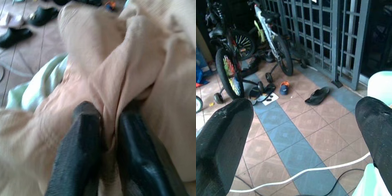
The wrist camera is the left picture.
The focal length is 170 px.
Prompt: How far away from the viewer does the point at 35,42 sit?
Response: 107.2 centimetres.

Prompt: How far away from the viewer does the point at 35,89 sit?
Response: 20.7 centimetres.

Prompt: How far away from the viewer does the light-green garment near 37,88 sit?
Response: 20.5 centimetres.

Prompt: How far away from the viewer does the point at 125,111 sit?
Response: 7.4 centimetres.

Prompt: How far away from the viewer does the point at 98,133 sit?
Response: 6.6 centimetres.

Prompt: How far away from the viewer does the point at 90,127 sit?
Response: 6.7 centimetres.

